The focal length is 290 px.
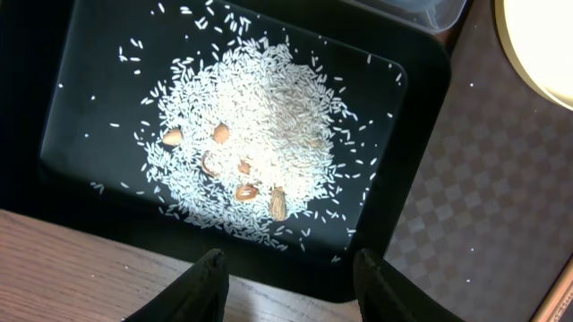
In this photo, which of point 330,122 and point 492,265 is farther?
point 492,265

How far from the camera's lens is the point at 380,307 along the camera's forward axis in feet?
0.238

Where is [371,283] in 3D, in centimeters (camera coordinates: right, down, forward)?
(2.2, 3.3, 7.8)

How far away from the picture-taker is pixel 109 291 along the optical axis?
23.4 cm

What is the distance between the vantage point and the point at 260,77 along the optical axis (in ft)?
0.699

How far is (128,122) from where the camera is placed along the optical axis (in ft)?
0.704

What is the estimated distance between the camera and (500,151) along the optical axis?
229 millimetres

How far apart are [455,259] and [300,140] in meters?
0.163

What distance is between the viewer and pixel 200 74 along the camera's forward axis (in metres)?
0.212

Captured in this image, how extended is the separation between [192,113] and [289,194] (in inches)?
3.72

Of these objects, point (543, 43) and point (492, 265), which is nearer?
point (543, 43)

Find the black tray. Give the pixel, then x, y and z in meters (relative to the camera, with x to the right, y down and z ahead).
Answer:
(81, 54), at (-0.150, -0.078, 0.208)

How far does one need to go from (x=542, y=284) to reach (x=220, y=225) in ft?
0.902

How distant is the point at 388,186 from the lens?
0.218 metres

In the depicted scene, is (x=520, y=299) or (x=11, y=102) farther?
(x=520, y=299)

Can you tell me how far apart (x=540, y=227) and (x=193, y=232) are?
0.926 ft

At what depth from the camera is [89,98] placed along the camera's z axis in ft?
0.695

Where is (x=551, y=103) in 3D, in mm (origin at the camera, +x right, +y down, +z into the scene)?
(206, -46, 226)
